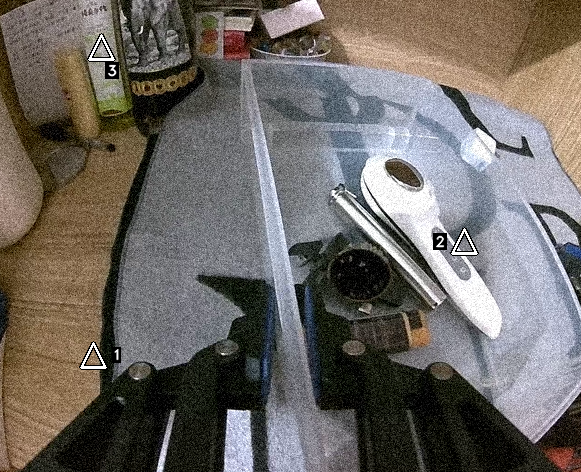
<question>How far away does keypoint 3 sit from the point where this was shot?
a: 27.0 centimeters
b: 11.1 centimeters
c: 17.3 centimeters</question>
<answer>c: 17.3 centimeters</answer>
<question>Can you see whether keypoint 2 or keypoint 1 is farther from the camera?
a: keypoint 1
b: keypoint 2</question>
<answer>b: keypoint 2</answer>
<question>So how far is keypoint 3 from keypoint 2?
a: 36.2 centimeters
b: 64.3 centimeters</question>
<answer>a: 36.2 centimeters</answer>
